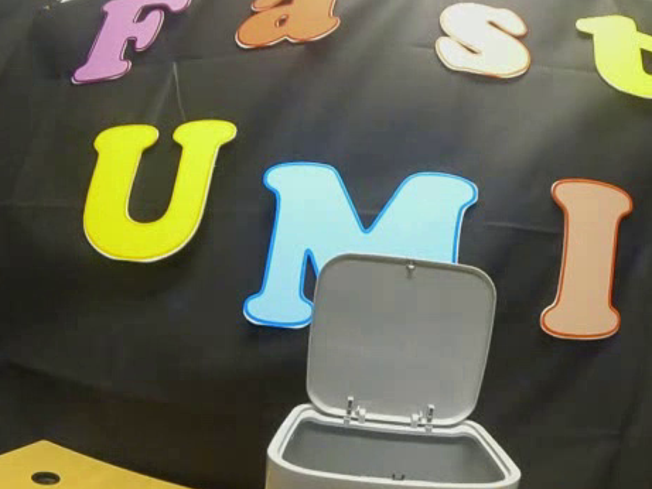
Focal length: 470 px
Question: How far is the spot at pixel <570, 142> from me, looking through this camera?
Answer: approximately 0.703 m

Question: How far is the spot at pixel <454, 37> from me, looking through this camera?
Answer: approximately 0.791 m

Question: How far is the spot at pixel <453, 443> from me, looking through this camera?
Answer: approximately 0.451 m

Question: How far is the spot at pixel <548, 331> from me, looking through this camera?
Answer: approximately 0.659 m

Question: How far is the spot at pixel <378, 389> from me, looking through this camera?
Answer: approximately 0.478 m

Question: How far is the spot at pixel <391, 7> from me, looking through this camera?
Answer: approximately 0.829 m

